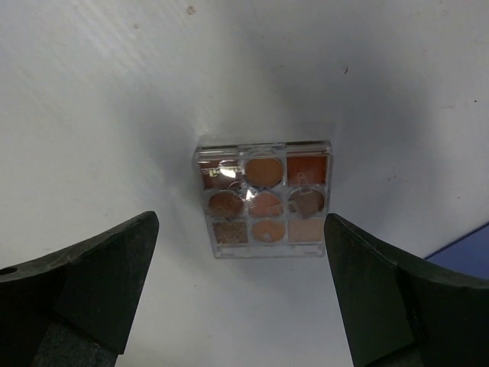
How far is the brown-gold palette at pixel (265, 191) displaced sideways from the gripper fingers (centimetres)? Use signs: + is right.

1.3

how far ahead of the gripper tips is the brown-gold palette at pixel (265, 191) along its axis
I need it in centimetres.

1.5

